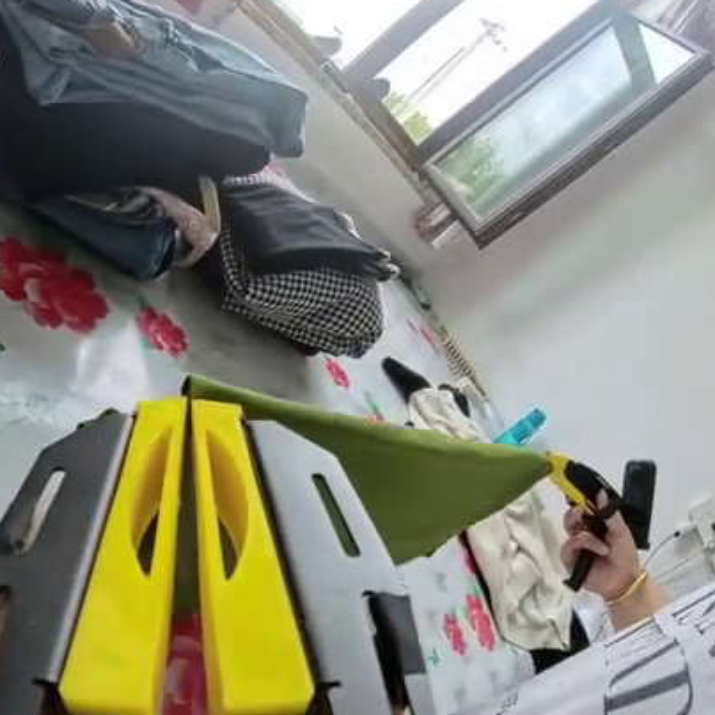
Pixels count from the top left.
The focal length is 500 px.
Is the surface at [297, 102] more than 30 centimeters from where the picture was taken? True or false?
True.
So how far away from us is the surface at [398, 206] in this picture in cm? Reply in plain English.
I'd estimate 253.2 centimeters.
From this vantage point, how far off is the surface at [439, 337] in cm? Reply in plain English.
About 258.7 centimeters.
